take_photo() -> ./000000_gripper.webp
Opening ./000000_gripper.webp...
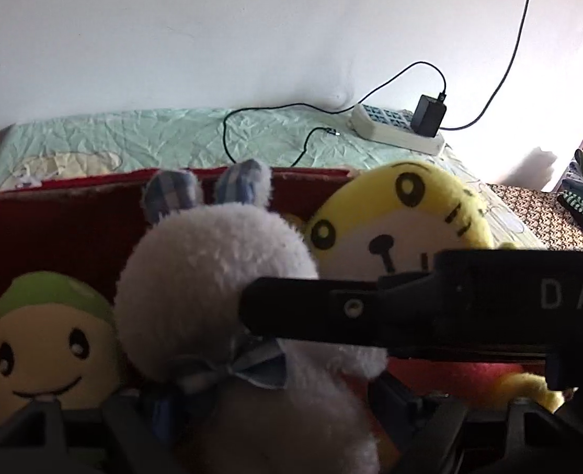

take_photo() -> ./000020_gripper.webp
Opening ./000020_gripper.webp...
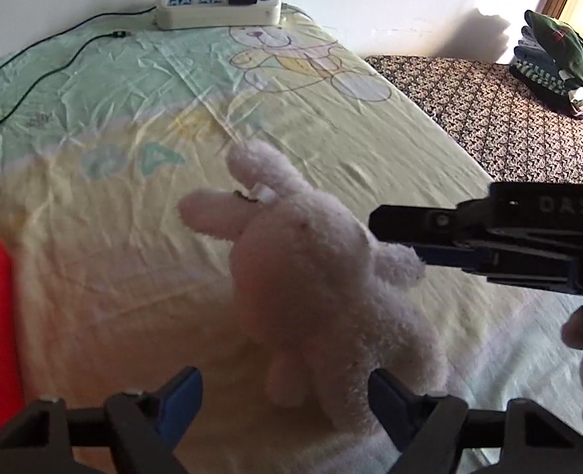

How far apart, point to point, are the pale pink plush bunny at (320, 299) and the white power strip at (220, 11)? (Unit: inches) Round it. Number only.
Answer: 17
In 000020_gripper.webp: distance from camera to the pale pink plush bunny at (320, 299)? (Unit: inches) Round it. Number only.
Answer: 6
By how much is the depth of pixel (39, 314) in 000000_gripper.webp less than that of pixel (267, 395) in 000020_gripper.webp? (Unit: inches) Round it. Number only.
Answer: 2
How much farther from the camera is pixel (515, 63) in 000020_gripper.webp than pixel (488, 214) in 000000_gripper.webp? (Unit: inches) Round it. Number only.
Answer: 12
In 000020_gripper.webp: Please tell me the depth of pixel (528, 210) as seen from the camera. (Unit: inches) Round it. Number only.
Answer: 5
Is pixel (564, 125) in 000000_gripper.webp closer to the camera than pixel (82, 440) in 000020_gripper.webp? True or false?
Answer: False
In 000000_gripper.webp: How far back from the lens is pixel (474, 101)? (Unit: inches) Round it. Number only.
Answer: 32
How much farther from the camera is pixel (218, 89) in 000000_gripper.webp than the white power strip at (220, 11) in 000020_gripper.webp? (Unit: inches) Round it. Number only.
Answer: 6
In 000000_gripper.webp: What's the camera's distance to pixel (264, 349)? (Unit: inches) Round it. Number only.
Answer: 5
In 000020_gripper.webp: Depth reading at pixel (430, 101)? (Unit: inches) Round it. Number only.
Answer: 26
